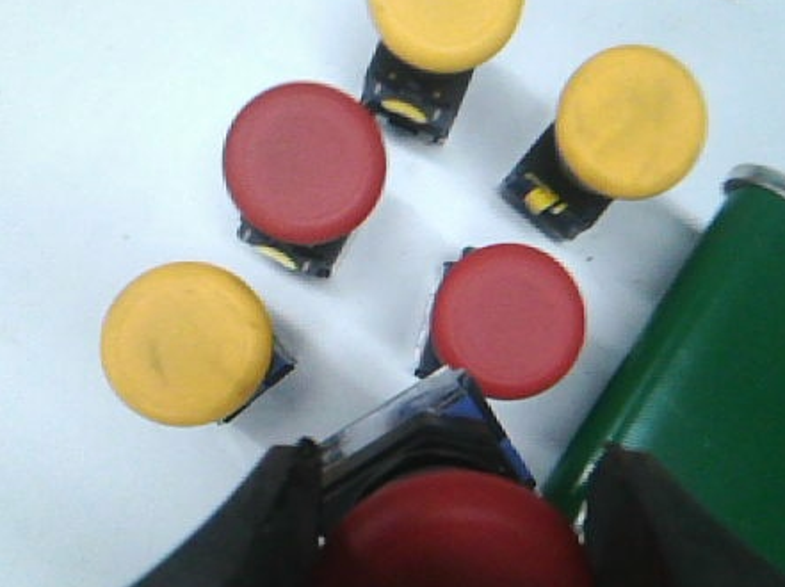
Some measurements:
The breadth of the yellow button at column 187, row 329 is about 3.8 cm.
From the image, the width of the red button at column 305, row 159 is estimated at 3.7 cm.
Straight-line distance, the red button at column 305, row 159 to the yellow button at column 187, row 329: 4.8 cm.
